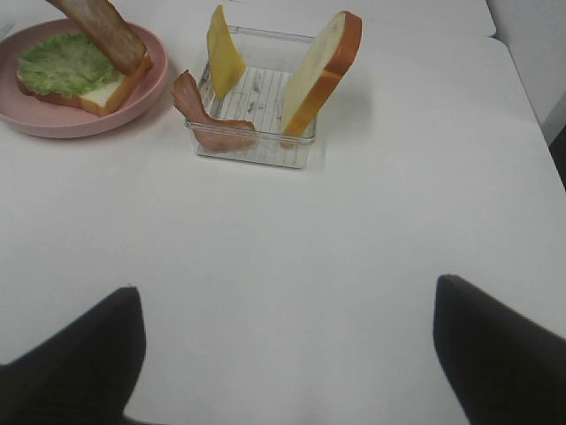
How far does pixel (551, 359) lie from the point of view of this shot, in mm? The depth is 77 mm.
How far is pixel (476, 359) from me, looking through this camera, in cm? Close to 9.9 cm.
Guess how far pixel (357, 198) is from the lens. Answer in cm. Close to 45.3 cm.
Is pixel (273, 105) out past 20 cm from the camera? yes
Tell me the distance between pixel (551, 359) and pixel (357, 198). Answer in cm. Approximately 37.8 cm.
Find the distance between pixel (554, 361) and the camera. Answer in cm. The camera is 7.6 cm from pixel (554, 361).
